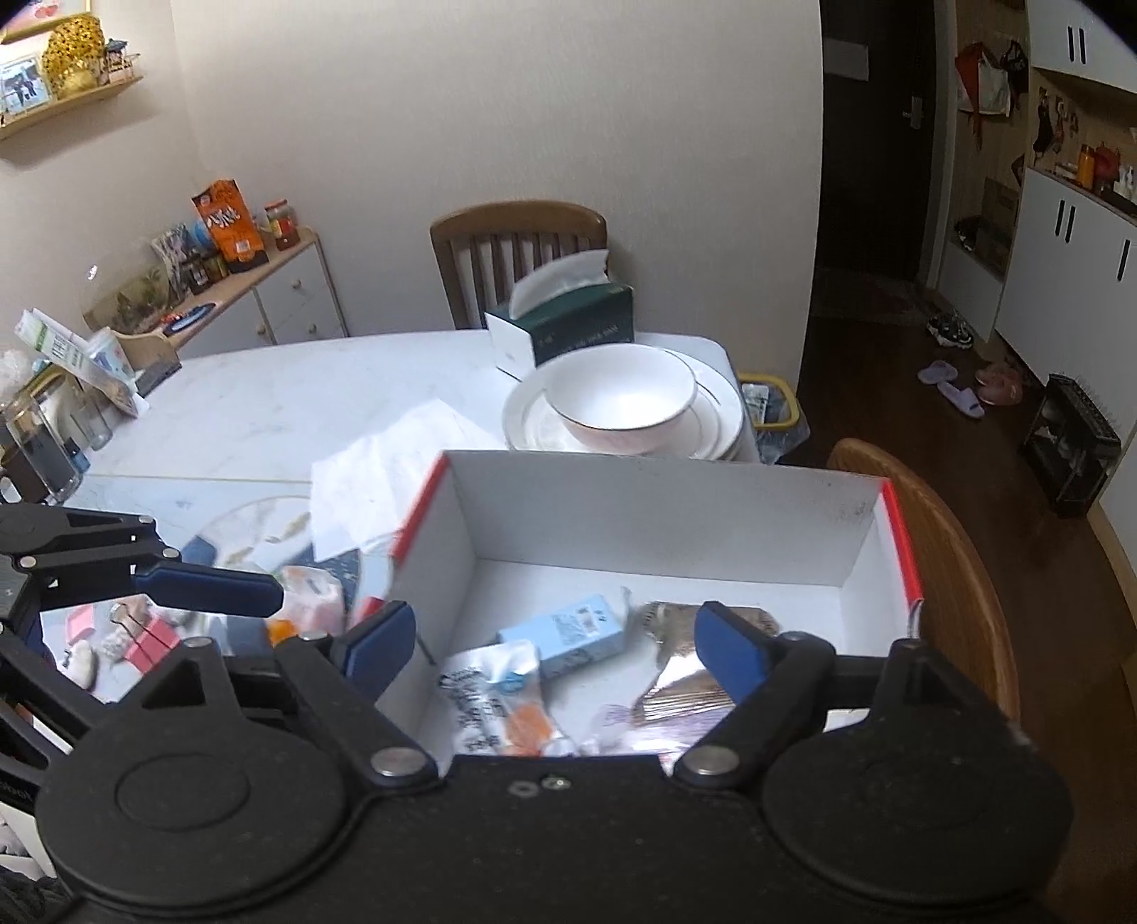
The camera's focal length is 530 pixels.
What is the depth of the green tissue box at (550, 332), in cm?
60.5
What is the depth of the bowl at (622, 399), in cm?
40.7
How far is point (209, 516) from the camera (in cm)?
47.9
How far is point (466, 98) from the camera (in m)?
0.96
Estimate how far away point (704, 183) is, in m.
1.03
